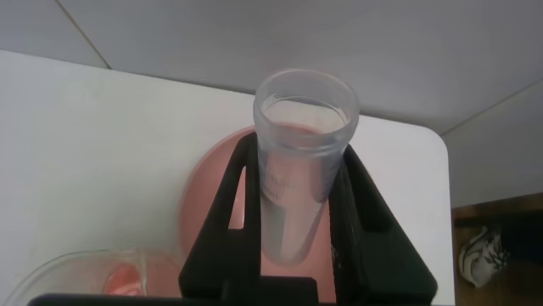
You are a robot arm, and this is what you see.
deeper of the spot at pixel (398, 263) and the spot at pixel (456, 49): the spot at pixel (456, 49)
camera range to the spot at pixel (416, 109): 29.9 cm
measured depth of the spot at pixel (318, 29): 20.9 cm
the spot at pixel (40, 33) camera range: 26.0 cm
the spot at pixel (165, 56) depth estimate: 26.6 cm
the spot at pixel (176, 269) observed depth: 25.0 cm
